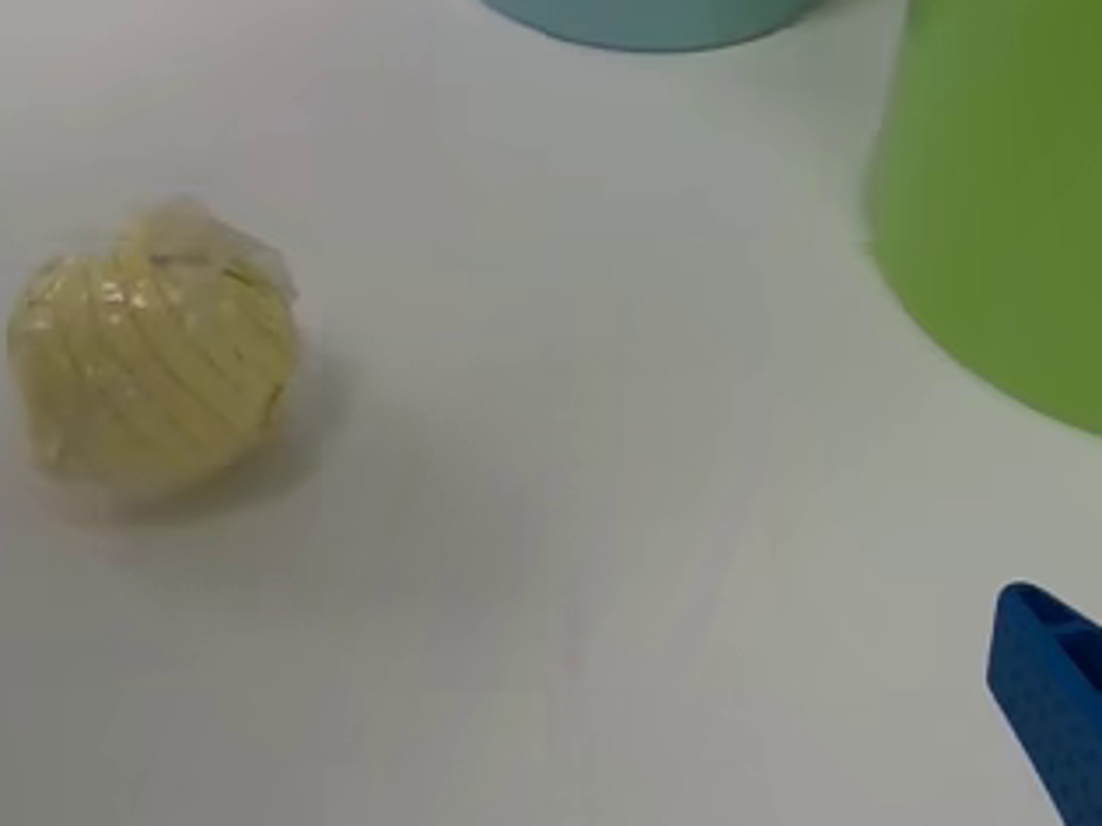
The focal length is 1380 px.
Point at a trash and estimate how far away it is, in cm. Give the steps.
Pixel: (159, 358)
Edges: (23, 397), (294, 315)
Apparent size = √((294 − 23)² + (397 − 315)²) = 283 px
Actual size ≈ 6.6 cm
Depth = focal length × actual size ÷ apparent size = 1380 × 6.6 ÷ 283 = 32.2 cm
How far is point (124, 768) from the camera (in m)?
0.295
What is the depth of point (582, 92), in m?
0.443
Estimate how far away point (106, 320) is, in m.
0.311
